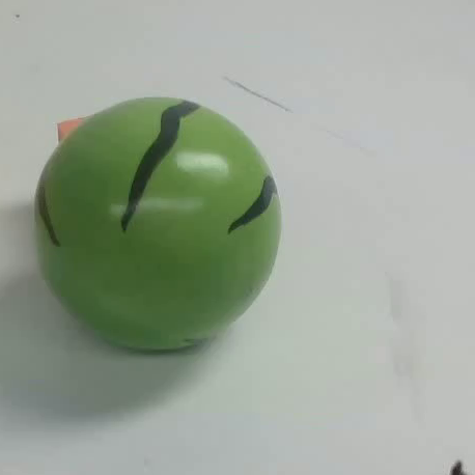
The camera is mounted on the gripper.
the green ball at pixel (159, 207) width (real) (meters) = 0.07
